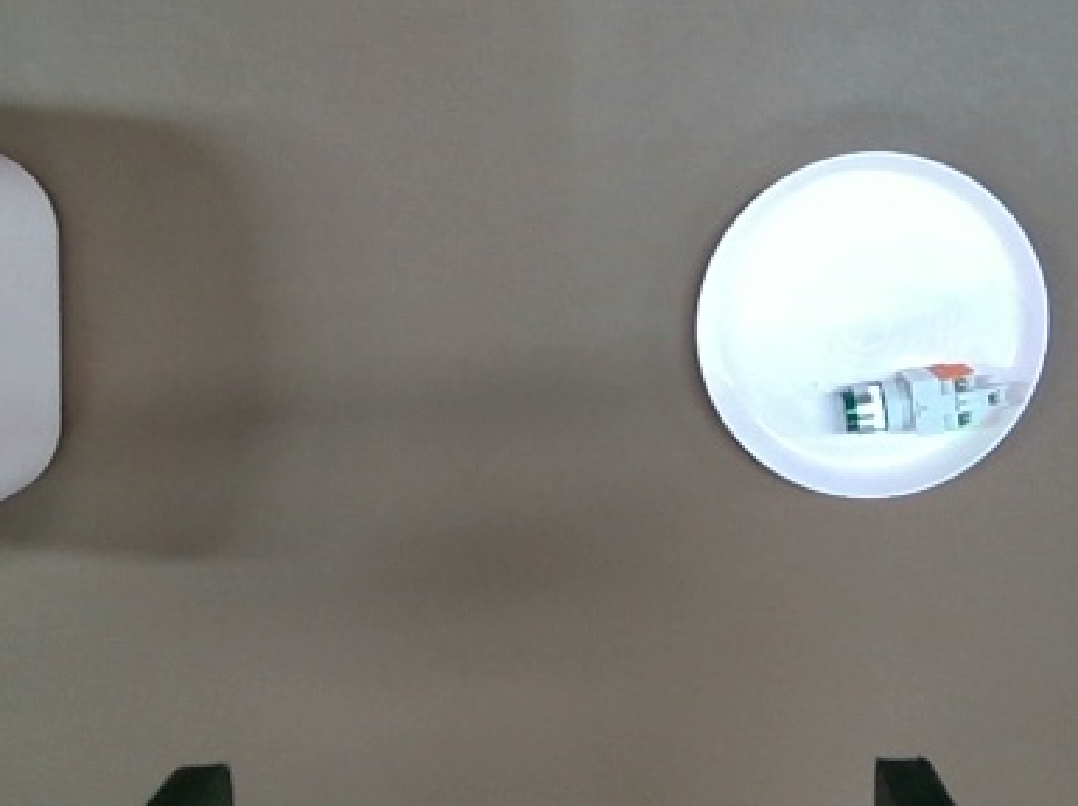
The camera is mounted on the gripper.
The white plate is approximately 0.185 meters in width.
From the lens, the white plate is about 0.582 meters away.
